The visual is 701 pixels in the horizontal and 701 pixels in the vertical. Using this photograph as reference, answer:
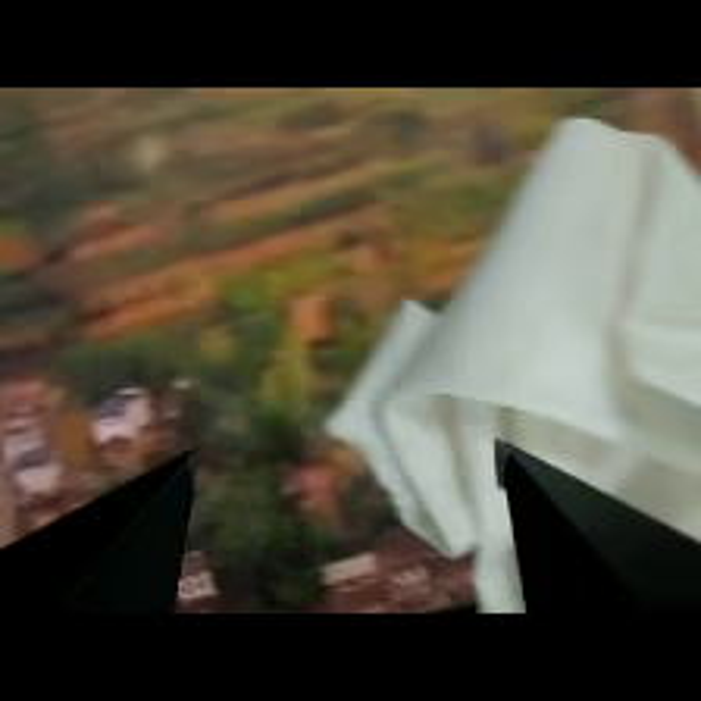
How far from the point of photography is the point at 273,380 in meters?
0.415

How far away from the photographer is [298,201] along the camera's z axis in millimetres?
403

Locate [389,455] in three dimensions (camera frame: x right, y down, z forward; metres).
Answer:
(0.035, 0.052, 0.416)

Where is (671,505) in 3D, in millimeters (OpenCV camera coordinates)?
(190, 79, 415)

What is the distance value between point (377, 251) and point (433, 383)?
0.266 ft

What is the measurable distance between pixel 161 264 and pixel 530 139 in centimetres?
20.9

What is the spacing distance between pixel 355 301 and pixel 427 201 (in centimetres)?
6.6

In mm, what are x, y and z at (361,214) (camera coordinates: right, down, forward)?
(19, -80, 405)

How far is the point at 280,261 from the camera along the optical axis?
0.406m

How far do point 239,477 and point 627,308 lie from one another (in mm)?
231

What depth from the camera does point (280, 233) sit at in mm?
404

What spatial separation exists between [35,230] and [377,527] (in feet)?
0.812

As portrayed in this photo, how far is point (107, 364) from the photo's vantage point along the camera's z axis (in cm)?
41.1

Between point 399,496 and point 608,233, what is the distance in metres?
0.183

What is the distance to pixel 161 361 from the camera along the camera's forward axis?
412 millimetres

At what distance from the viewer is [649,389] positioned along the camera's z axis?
0.398 meters

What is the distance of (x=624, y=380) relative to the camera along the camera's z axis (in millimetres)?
397

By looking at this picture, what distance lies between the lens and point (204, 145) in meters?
0.396
